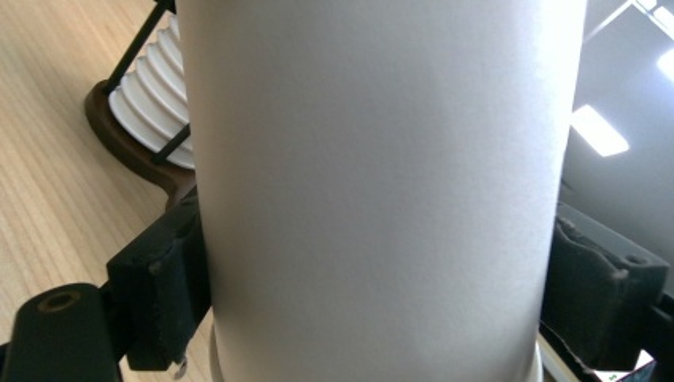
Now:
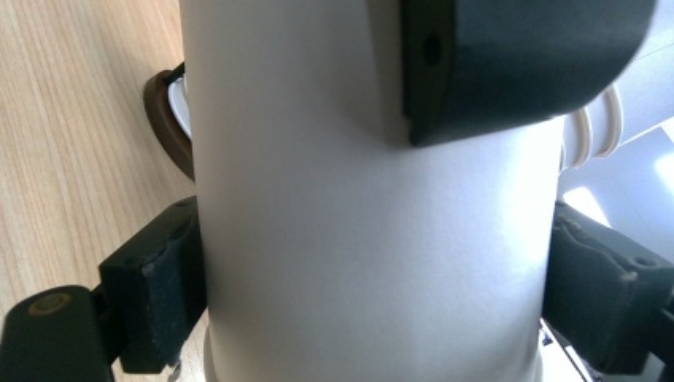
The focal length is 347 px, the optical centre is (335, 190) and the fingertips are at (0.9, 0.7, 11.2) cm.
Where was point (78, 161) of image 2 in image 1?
[15, 190]
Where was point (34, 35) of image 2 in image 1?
out of view
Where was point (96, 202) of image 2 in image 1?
[44, 228]
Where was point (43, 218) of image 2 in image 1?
out of view
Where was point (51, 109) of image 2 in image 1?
out of view
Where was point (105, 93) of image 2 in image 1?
[37, 116]
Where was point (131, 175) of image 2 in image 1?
[83, 193]
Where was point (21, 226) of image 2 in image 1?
out of view
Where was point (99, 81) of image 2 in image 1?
[27, 105]
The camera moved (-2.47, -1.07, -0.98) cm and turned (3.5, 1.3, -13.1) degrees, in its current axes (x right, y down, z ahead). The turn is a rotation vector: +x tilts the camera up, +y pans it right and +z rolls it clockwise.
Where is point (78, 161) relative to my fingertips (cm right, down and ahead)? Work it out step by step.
Same point in image 1: (15, 190)
Lens distortion: small
With the camera's turn undone = (15, 190) rotated by (-3.5, -1.3, 13.1) degrees = (8, 137)
Disparity in x = 8 - 78 = -70 px
Pixels from centre = 8 - 335 = -327 px
Depth = (focal length · move right - pixels from centre · move ahead) / disparity = (347 · (-2.47) - (-327) · (-0.98)) / (-70) = (-857.09 - 320.46) / (-70) = -1177.55 / (-70) = 16.8 cm
Right of the camera ≈ -12.6 cm
Down from the camera ≈ -1.4 cm
From the fingertips = (right, down, depth) - fingertips = (-12.6, -1.4, 16.8) - (0.9, 0.7, 11.2) = (-13.5, -2.1, 5.6) cm
Would the fingertips close on that exact spot? no
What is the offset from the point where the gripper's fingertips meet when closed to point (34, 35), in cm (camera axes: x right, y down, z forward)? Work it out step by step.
Same point in image 1: out of view, so can't triangulate
Depth ≈ 18.0 cm
Right of the camera ≈ -15.8 cm
Down from the camera ≈ -8.1 cm
From the fingertips = (right, down, depth) - fingertips = (-15.8, -8.1, 18.0) - (0.9, 0.7, 11.2) = (-16.7, -8.8, 6.8) cm
Would the fingertips close on that exact spot? no
